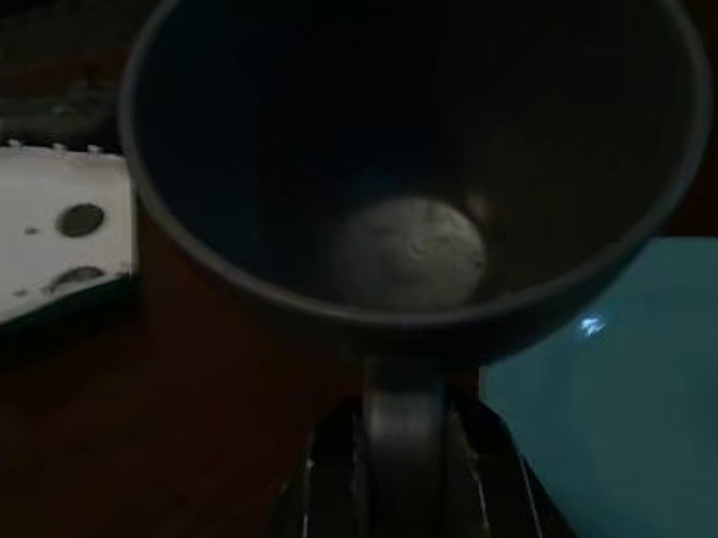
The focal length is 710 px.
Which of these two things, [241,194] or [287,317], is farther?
[241,194]

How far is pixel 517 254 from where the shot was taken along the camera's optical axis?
0.483ft

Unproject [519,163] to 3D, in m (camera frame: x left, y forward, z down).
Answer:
(-0.033, 0.148, -0.021)

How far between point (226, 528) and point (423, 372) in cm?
19.3

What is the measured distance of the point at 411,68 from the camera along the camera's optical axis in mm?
147

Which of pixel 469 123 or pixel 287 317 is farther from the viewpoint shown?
pixel 469 123

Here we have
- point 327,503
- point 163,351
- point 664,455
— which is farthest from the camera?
point 163,351

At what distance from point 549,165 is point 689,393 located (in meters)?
0.191

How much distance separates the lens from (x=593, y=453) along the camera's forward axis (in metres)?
0.272

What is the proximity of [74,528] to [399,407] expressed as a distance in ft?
0.723

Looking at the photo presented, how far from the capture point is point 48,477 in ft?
0.936

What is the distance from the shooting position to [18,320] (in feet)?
1.059

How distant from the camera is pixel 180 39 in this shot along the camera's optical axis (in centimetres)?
11.6

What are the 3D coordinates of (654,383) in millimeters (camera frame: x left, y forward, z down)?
(-122, 296, 47)

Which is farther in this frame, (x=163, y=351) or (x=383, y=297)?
(x=163, y=351)

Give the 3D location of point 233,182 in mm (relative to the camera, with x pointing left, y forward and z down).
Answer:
(23, 136, -16)

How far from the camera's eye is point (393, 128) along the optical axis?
0.508 ft

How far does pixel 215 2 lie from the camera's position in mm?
120

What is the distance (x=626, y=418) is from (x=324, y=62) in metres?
0.207

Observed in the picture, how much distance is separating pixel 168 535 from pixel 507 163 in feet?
0.634

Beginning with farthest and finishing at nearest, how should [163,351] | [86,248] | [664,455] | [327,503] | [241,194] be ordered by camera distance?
1. [86,248]
2. [163,351]
3. [664,455]
4. [241,194]
5. [327,503]

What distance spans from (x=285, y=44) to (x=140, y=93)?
0.039 meters

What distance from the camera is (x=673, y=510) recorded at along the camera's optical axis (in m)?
0.250
